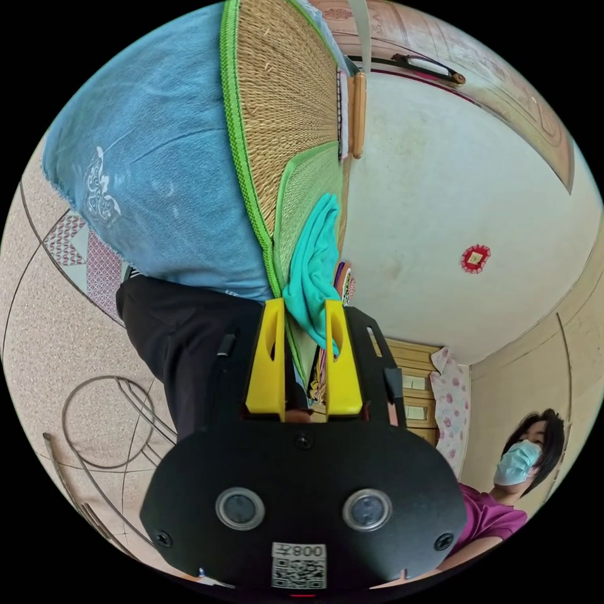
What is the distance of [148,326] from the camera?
0.912 ft

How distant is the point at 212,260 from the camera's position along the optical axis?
0.831 ft

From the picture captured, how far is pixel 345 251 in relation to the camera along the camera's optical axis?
222.2 cm

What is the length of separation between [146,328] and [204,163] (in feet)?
1.07

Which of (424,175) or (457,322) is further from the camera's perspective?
(457,322)

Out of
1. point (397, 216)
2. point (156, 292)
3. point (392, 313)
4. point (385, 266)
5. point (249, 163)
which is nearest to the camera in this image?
point (249, 163)

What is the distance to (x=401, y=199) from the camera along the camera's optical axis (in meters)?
1.44

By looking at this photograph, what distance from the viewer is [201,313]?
292 millimetres

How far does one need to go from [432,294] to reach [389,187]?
169.1 centimetres

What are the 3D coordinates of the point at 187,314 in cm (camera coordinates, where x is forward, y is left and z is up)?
(28.4, 21.2, -1.3)

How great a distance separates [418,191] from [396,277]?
121.9 cm

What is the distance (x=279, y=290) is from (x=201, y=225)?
194mm

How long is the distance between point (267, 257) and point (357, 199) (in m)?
1.82

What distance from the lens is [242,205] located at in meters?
0.20

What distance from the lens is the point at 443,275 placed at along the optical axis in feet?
6.35

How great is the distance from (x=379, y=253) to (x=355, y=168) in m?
1.07

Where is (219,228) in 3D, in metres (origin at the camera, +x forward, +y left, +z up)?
(0.212, 0.115, 0.107)

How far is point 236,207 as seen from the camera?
20.2 centimetres

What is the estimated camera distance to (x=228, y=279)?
299mm

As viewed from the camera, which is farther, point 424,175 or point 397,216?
point 397,216

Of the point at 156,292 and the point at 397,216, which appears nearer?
the point at 156,292

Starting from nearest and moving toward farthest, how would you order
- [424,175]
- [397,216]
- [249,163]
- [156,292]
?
[249,163] → [156,292] → [424,175] → [397,216]

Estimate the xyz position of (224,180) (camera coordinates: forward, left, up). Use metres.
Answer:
(0.168, 0.095, 0.151)
